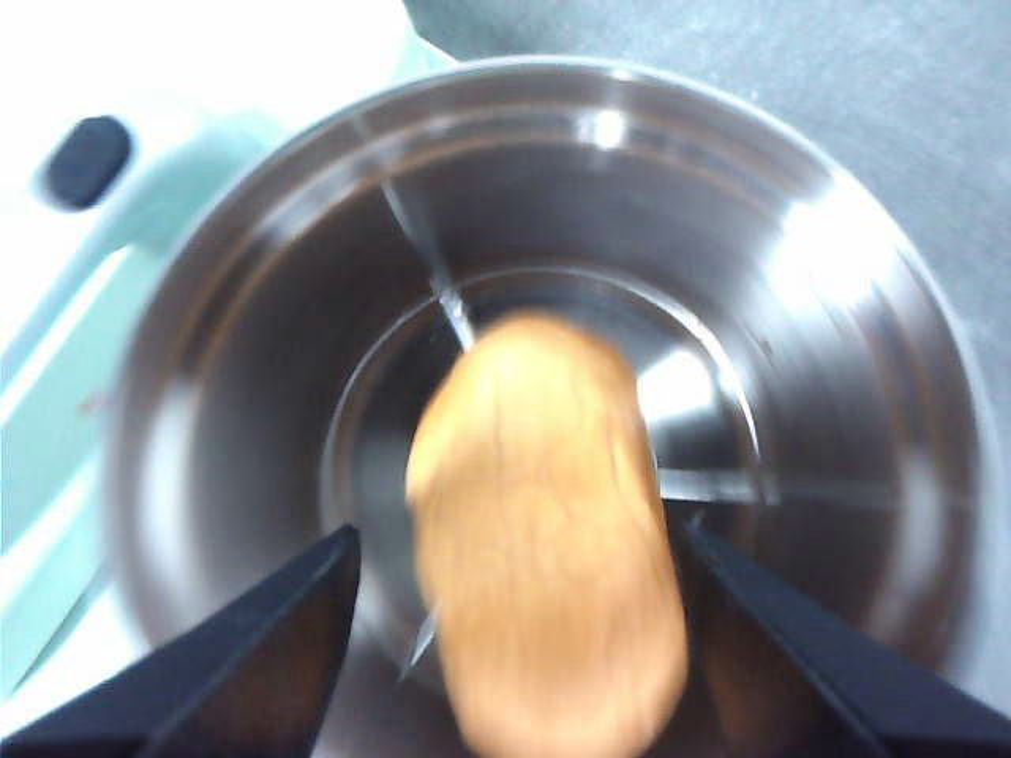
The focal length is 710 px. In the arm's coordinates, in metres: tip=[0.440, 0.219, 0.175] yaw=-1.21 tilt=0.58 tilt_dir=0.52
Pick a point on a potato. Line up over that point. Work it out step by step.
Potato: pixel (548, 580)
Going straight down, the gripper lands at: (524, 547)
Offset right in the picture ≈ 0.004 m
Offset up in the picture ≈ -0.006 m
Picture right, in the arm's axes = (cos(yaw), sin(yaw)) = (cos(-1.21), sin(-1.21)) = (0.353, -0.936)
Picture up, in the arm's axes = (-sin(yaw), cos(yaw)) = (0.936, 0.353)
Move = offset right · picture right + offset up · picture up = 0.004 · (0.353, -0.936) + (-0.006) · (0.936, 0.353) = (-0.004, -0.006) m
Goal = tip + move = (0.440, 0.219) + (-0.004, -0.006) = (0.436, 0.213) m
Length of the move = √((-0.004)² + (-0.006)²) = 0.007 m
Lined up already (within 0.02 m)? 0.007 < 0.02, so yes
